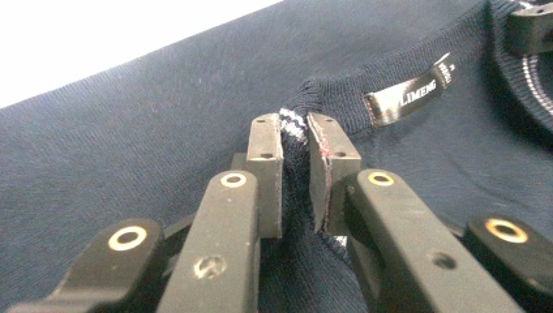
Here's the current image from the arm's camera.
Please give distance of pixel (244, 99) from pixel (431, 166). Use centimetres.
Somewhere around 11.1 centimeters.
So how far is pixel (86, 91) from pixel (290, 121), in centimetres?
It comes to 11.0 centimeters.
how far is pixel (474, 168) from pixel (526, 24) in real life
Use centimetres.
Just about 7.7 centimeters.
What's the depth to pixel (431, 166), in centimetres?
Roughly 15.6 centimeters from the viewpoint.
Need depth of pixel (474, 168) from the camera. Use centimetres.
The depth is 16.0 centimeters.
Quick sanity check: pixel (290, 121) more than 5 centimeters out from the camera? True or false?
true
